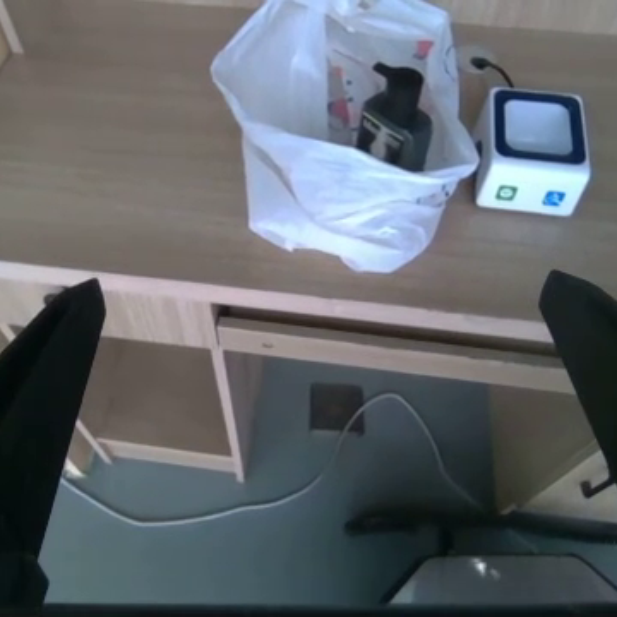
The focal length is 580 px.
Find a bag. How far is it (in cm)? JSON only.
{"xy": [341, 204], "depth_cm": 46.9}
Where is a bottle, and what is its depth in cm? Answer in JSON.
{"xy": [395, 127], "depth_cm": 48.3}
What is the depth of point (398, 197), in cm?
46.6
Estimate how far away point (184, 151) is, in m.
0.608
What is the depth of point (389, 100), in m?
0.474
